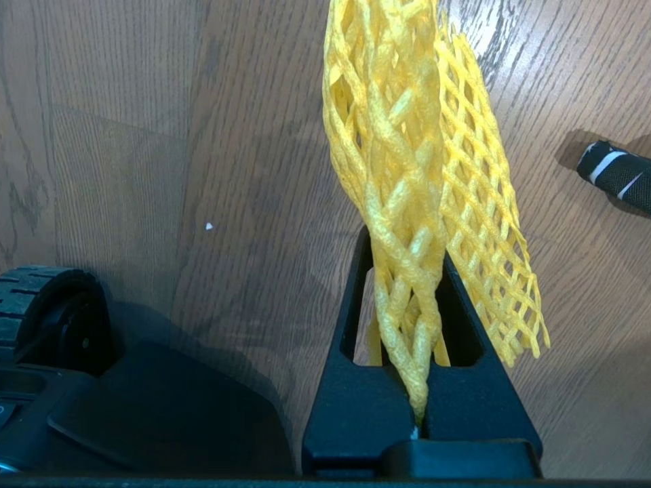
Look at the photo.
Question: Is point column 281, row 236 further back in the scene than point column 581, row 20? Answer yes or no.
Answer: Yes.

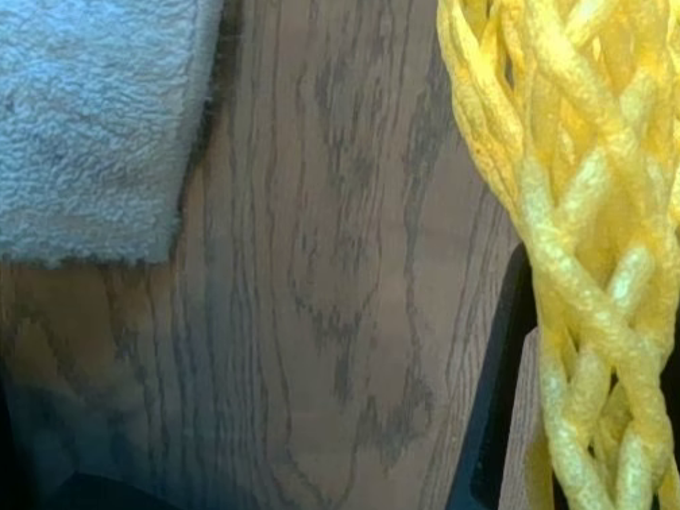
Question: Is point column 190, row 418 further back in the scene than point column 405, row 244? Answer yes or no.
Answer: Yes.

